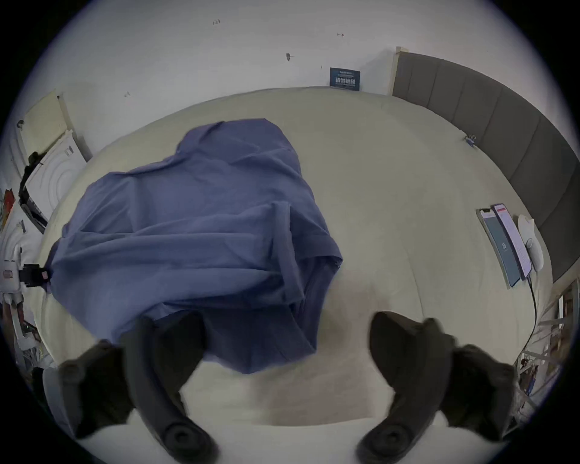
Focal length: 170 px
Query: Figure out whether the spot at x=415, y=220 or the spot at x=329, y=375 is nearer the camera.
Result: The spot at x=329, y=375
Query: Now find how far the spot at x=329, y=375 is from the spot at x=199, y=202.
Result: 7.3in
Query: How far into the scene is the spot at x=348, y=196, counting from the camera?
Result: 7.2in
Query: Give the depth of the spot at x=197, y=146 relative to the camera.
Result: 8.6in
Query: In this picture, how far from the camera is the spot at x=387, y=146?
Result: 9.7in
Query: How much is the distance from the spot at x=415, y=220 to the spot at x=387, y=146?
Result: 6.5in
